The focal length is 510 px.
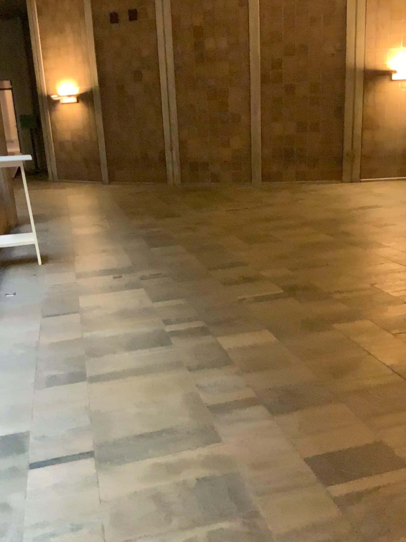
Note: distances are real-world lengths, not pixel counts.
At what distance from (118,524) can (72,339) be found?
73.5 inches

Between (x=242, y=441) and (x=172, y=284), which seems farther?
(x=172, y=284)

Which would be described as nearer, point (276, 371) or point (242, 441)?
point (242, 441)

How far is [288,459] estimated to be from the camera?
2.34 metres

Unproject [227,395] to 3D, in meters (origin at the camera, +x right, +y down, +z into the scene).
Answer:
(0.14, 0.70, 2.90)

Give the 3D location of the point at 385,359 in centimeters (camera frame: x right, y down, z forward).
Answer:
(114, 55, 323)

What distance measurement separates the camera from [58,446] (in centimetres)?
251

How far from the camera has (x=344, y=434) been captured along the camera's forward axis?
2.51 meters

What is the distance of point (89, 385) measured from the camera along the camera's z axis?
10.1 feet

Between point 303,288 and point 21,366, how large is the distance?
240 centimetres

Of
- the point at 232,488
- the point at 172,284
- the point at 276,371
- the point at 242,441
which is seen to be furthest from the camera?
the point at 172,284

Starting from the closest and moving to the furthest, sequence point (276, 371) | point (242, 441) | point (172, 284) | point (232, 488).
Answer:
point (232, 488) < point (242, 441) < point (276, 371) < point (172, 284)

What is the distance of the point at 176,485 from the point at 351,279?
298 cm

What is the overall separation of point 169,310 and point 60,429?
1.68 m

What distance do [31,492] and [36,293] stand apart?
2.73 m

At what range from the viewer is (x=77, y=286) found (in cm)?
486

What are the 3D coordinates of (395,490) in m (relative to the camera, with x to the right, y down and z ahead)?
(0.78, 0.89, 2.13)

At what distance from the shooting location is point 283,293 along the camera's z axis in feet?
14.5

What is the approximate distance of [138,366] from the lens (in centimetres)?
329

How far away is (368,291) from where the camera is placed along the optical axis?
4374 mm

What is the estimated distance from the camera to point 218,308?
419 cm

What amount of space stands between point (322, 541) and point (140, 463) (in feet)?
2.81
